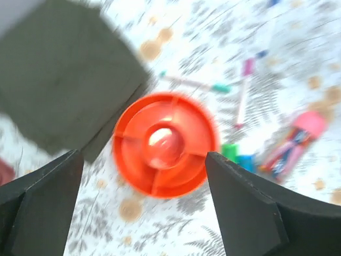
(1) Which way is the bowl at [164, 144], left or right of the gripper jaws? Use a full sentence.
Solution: For alignment with the bowl at [164, 144], the direction of travel is right.
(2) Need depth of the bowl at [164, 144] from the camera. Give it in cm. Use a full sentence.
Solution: The camera depth at the bowl at [164, 144] is 37.6 centimetres.
